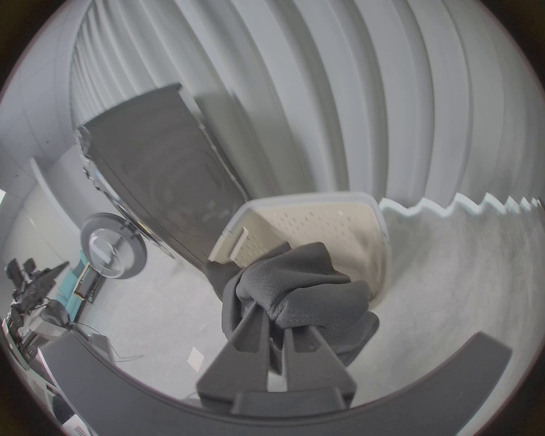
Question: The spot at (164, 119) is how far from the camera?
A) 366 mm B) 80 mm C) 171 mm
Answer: A)

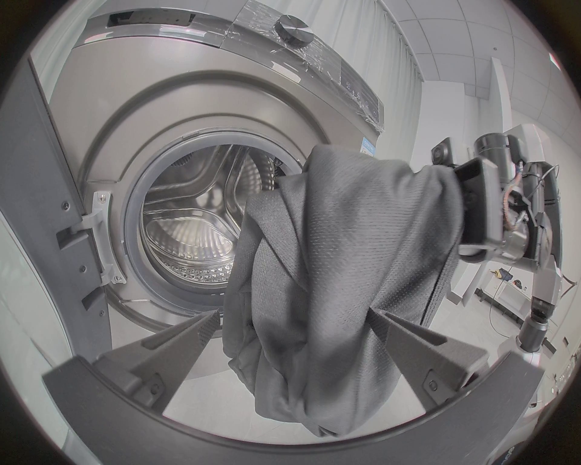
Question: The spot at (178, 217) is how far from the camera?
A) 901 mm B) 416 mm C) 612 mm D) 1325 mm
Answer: B)

